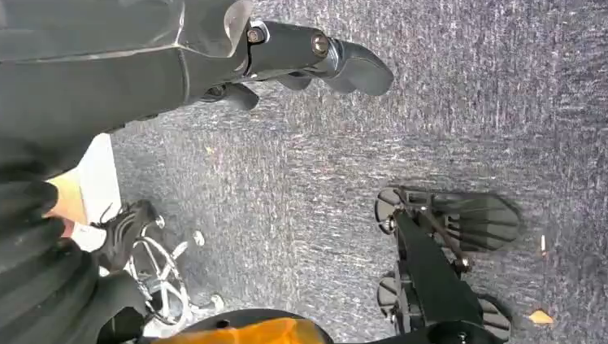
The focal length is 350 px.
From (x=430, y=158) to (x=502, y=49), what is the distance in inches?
5.87

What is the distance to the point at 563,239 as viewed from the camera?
38.9 centimetres

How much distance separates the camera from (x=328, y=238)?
1.935ft

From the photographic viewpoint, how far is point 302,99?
1.820 feet

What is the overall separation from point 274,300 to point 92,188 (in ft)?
2.06

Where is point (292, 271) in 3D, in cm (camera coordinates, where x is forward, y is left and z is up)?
(65.9, 2.2, -18.8)

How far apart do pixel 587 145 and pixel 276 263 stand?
51.4 centimetres

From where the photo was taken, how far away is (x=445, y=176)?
453 mm

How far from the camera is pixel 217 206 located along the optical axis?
746 mm

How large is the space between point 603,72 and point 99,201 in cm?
109.2

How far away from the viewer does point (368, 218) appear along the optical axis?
1.756ft

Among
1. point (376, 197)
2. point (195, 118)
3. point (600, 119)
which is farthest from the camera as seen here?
point (195, 118)

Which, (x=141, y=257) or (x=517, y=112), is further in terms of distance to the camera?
(x=141, y=257)

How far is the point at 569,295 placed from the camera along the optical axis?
39.6 centimetres

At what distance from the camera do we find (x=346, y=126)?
52.0cm

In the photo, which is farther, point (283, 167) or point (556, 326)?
point (283, 167)

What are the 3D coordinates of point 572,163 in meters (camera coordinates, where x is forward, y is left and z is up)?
(0.372, -0.287, 0.010)

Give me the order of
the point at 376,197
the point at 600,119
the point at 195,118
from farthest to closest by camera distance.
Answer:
the point at 195,118
the point at 376,197
the point at 600,119

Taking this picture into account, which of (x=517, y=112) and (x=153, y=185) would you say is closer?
(x=517, y=112)

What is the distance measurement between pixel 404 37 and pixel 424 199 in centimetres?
21.0

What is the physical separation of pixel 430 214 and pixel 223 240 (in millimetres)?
471

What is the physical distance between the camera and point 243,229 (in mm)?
712

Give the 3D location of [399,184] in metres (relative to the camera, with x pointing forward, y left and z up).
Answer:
(0.493, -0.134, -0.017)
